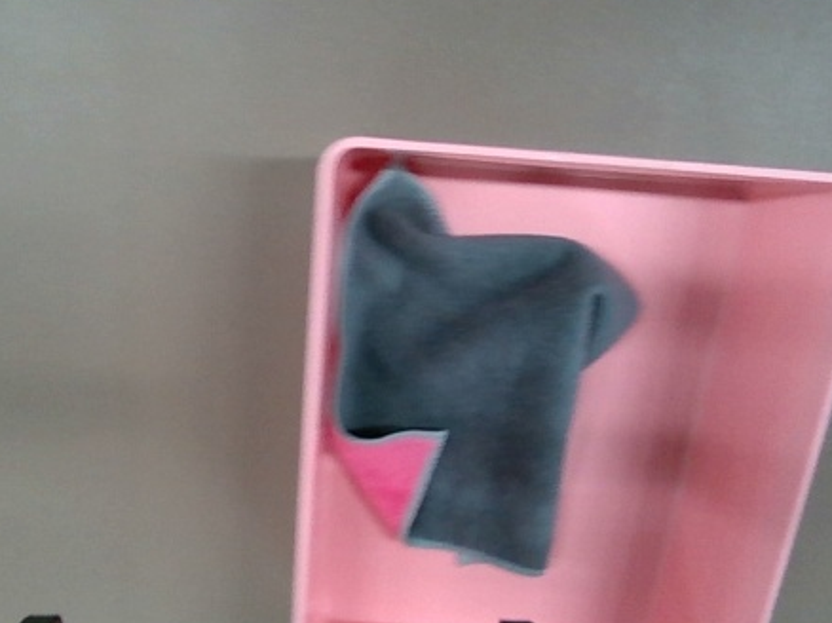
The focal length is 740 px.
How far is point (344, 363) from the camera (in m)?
0.426
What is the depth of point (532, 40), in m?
0.384
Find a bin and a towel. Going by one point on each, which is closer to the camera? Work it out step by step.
Bin: at (806, 462), depth ≈ 34.8 cm
Towel: at (475, 386), depth ≈ 42.3 cm
Compare the depths: 34.8 < 42.3
Closer: bin
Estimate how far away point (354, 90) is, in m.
0.394
